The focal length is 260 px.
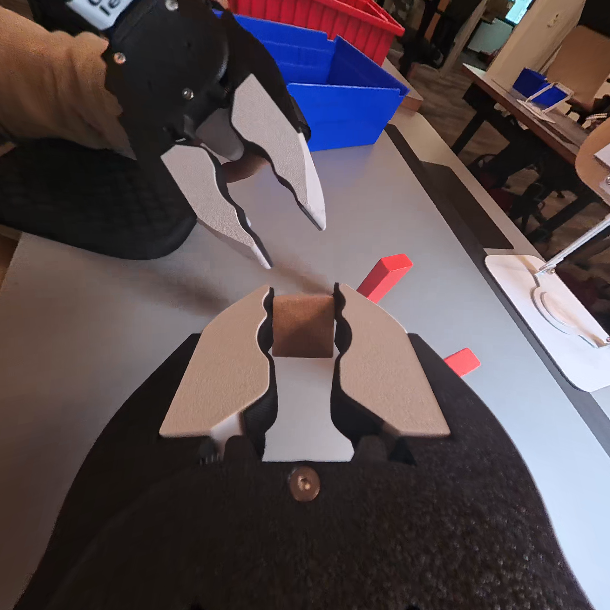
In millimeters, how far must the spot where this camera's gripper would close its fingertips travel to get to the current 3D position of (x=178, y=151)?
115

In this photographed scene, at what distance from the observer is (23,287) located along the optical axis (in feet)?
0.679

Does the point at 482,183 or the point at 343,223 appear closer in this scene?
the point at 343,223

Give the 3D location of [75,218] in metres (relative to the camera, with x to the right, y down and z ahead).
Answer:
(-0.207, -0.078, 0.231)

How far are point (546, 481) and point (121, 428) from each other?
0.364m

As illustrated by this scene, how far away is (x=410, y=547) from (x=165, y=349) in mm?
218

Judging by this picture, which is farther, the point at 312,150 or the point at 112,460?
the point at 312,150

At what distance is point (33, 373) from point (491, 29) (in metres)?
7.440

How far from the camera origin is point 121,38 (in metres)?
0.142

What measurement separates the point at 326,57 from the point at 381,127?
7.69 inches

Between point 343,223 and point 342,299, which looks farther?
point 343,223

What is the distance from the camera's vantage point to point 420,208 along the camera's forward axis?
45.7 cm

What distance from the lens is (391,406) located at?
0.068 metres

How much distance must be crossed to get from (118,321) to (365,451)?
0.232 meters

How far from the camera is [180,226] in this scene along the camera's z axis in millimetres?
264

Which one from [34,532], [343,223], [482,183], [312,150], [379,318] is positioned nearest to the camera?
[379,318]

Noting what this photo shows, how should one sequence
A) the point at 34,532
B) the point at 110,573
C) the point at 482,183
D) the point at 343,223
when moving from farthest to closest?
1. the point at 482,183
2. the point at 343,223
3. the point at 34,532
4. the point at 110,573

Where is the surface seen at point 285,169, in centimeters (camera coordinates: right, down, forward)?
(-1.1, -8.1, 15.3)

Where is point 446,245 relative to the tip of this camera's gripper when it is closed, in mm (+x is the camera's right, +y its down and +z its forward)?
(232, -88, 274)

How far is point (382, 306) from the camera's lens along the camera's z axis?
308mm

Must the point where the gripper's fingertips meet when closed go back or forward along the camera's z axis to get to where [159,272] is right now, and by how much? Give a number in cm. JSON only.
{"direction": "forward", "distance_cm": 10.5}

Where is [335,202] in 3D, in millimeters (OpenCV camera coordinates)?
(47, -157, 393)

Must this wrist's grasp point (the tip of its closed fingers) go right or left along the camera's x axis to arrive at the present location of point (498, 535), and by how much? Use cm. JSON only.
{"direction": "right", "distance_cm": 3.3}

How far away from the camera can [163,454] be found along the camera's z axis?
0.191ft

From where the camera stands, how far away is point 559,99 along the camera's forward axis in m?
1.505

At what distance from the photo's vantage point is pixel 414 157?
1.856 ft

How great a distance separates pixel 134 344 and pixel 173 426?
18.0cm
